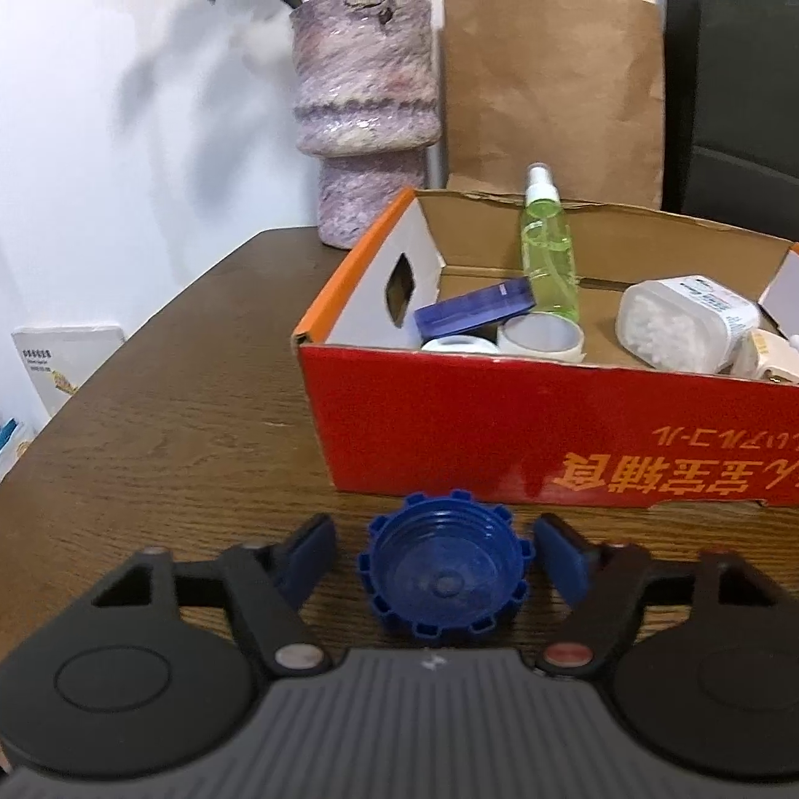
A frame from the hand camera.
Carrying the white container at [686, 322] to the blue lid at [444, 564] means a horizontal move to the left in the frame.
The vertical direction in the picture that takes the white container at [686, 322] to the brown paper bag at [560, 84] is up.
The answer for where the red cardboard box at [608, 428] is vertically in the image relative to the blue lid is up.
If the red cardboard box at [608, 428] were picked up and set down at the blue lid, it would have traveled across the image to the left.
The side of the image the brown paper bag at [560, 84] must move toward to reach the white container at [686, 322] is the right.
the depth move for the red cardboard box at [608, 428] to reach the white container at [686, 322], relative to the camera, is farther
